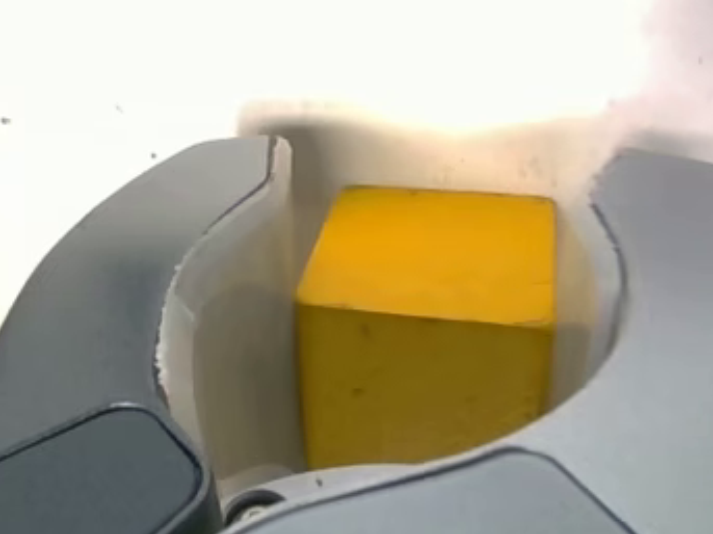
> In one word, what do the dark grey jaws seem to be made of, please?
Plastic
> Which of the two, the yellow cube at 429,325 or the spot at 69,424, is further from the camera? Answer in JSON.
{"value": "yellow cube at 429,325"}
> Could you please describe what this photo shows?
A yellow-orange block sits between the two curved grey jaws of a gripper, its top face brighter than its front. The surface behind it is white and very brightly lit, with a few small dark specks.
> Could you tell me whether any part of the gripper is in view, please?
Yes, its grey jaws are.
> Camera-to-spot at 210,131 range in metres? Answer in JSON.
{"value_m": 0.160}
